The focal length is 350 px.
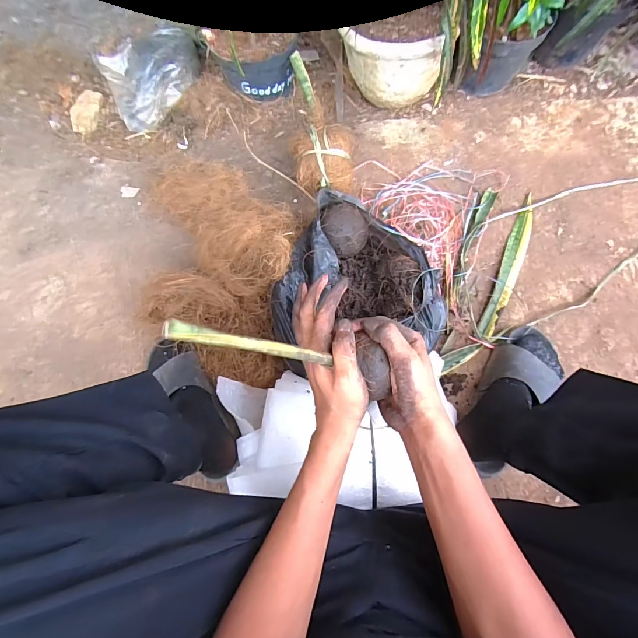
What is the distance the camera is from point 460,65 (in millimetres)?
659

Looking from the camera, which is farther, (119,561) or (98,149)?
(98,149)

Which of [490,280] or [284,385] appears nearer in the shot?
[284,385]

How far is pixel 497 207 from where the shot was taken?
68.0 cm

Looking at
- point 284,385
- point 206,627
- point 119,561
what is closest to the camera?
point 119,561

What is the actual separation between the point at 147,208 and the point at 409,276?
53.8 centimetres

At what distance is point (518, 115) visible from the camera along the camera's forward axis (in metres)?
0.742

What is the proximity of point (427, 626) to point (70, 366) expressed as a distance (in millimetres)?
680

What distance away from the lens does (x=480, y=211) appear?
26.04 inches

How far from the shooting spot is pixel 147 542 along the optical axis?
241 mm

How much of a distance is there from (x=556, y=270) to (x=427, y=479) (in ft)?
1.737

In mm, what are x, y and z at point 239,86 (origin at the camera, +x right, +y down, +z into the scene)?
(-158, -465, 703)

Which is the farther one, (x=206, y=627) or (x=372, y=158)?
(x=372, y=158)

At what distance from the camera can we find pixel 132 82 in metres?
0.728

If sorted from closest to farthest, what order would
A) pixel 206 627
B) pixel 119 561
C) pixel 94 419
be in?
pixel 119 561, pixel 206 627, pixel 94 419

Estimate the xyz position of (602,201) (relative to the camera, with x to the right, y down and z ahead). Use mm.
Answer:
(553, -229, 685)

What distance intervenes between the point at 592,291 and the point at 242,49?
2.630ft

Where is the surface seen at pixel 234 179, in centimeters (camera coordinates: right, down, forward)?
(-16.2, -26.5, 66.9)

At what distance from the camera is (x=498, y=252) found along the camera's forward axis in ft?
2.151

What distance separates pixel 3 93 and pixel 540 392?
1272 mm

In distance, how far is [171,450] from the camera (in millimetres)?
408

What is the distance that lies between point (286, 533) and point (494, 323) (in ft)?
1.620

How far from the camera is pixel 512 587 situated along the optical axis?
266mm
